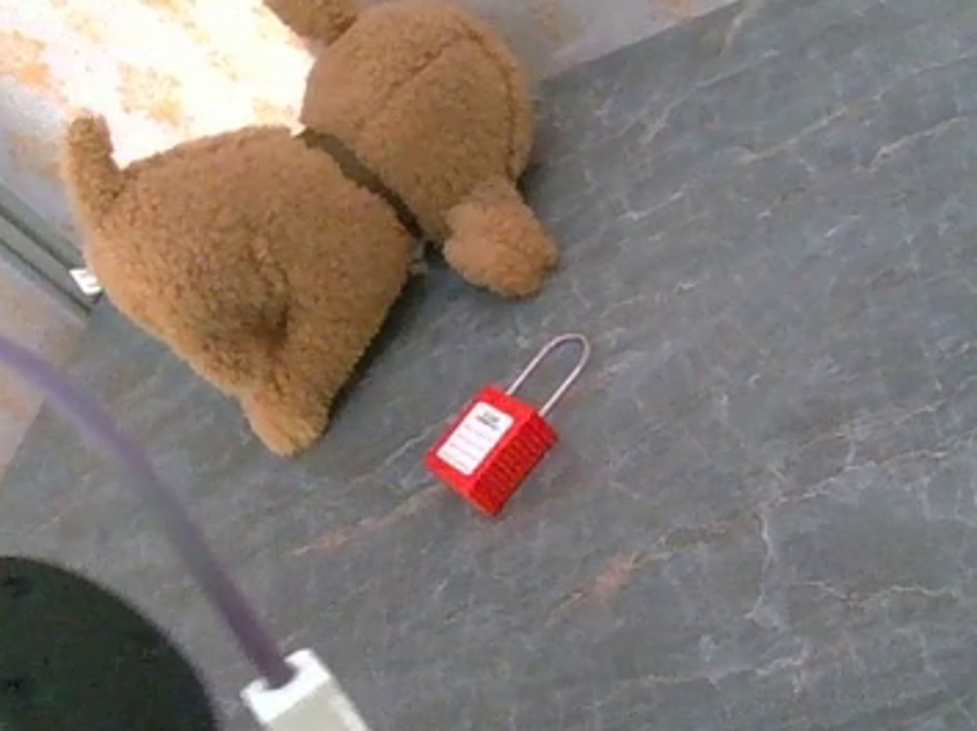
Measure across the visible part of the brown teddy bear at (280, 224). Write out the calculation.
Real size ≈ 22.7 cm
Edge pixels: (146, 330), (507, 47)
Size in the image = √((507 − 146)² + (330 − 47)²) = 459 px
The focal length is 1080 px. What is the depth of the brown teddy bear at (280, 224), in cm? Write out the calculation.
Distance = focal length × real size / size in the image = 1080 × 22.7 / 459 = 53.4 cm
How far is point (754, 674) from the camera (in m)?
0.343
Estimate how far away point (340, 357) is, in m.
0.540
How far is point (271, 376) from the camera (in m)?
0.530
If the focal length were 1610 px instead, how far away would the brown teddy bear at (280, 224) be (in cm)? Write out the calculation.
Distance = focal length × real size / size in the image = 1610 × 22.7 / 459 = 79.6 cm
